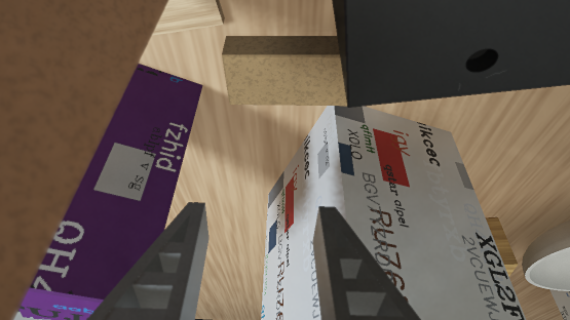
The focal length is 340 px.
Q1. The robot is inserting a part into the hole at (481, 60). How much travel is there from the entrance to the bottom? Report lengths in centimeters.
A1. 0.6

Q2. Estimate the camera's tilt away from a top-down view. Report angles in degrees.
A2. 53

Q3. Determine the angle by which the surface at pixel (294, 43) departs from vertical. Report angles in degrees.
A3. 0

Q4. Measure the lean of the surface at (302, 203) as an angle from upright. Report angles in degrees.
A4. 0

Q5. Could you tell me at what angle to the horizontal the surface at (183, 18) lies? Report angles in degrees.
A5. 0

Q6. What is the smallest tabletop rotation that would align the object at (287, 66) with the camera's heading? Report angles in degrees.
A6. 90

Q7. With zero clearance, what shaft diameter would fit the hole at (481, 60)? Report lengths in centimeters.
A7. 0.7

